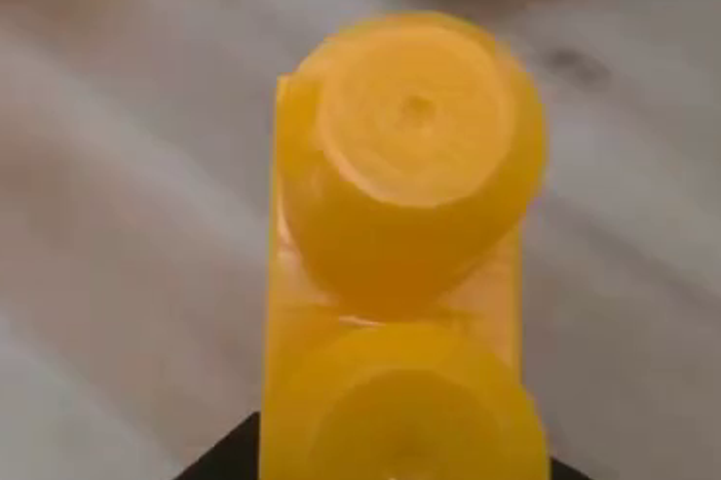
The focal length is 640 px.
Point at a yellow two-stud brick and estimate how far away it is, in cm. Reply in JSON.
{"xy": [404, 330], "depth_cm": 6.8}
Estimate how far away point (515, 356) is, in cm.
7.8
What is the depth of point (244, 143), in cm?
12.1
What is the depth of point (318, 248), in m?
0.073
